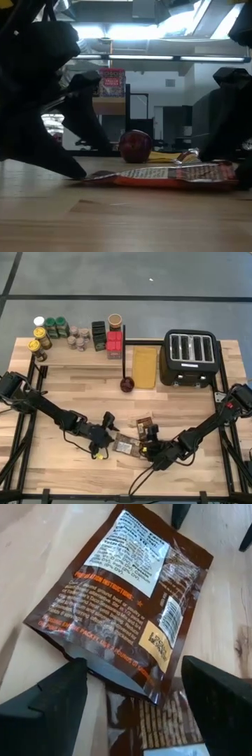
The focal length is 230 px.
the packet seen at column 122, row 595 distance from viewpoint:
0.108 meters
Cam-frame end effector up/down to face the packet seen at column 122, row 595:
up
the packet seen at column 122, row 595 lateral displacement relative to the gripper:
left: 0.007 meters
